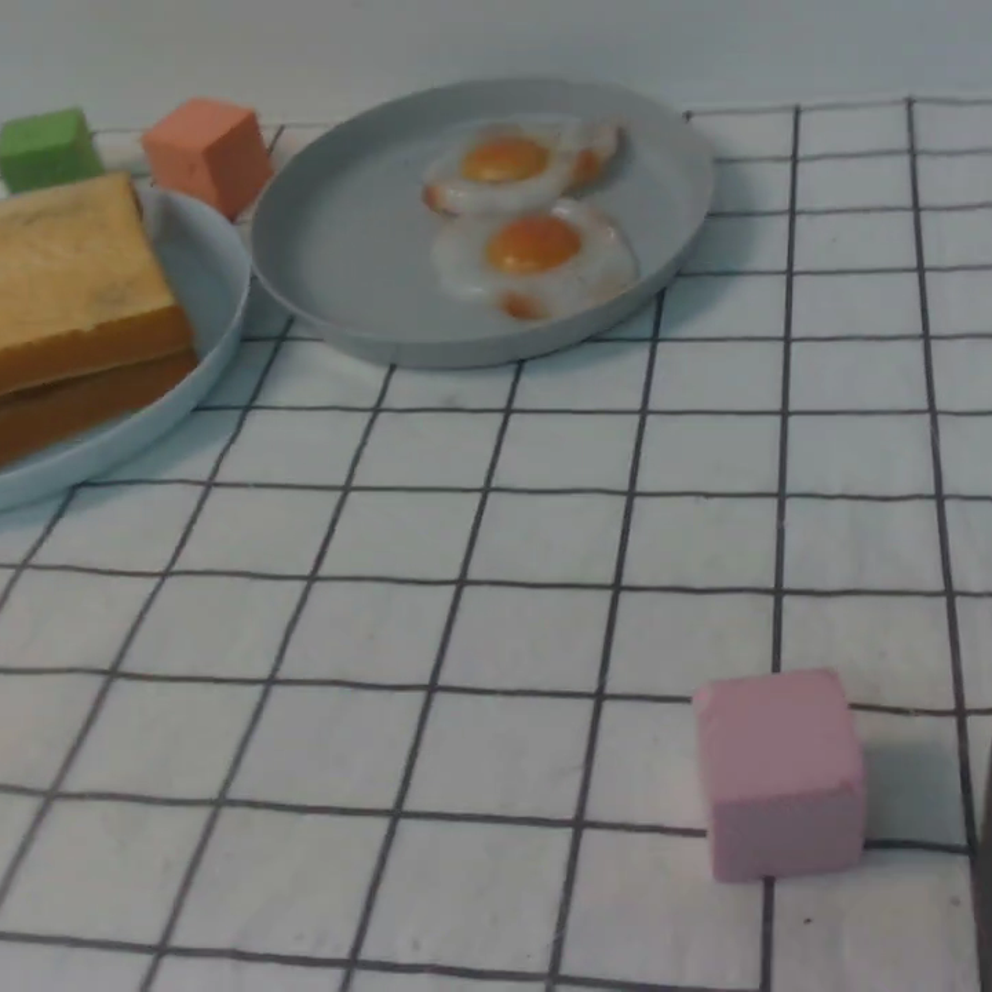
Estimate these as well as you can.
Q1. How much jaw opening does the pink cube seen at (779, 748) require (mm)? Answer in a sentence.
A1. I'd put it at 36 mm.

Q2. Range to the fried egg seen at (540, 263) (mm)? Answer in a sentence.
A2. It's 485 mm away.

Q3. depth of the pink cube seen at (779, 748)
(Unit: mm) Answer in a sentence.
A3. The pink cube seen at (779, 748) sits about 283 mm away.

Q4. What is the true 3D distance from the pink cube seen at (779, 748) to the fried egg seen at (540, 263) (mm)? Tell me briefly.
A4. ~259 mm

